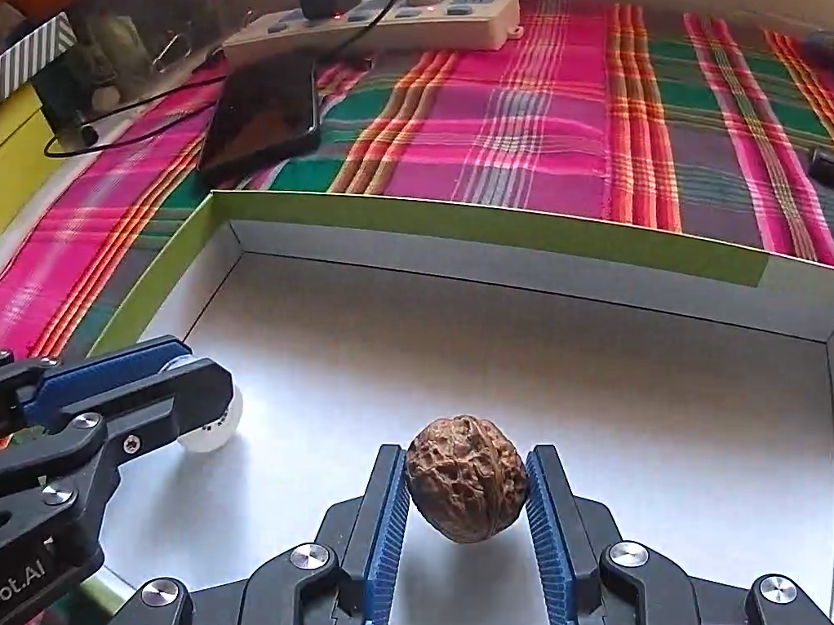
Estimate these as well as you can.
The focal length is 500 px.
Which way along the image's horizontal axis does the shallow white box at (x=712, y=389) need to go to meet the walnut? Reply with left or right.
left
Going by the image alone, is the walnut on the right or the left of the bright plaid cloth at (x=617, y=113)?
left
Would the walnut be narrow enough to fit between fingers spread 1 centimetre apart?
no
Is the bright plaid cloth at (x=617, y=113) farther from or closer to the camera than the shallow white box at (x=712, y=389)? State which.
farther
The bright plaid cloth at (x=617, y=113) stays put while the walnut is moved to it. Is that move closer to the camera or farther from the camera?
farther
